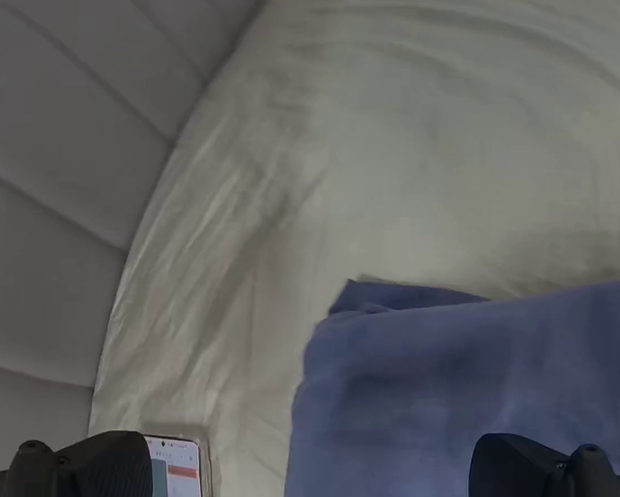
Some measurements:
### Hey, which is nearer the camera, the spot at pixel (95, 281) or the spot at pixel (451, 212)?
The spot at pixel (451, 212).

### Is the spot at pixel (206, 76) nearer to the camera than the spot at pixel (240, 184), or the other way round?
The spot at pixel (240, 184).

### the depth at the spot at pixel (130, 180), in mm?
334 mm.

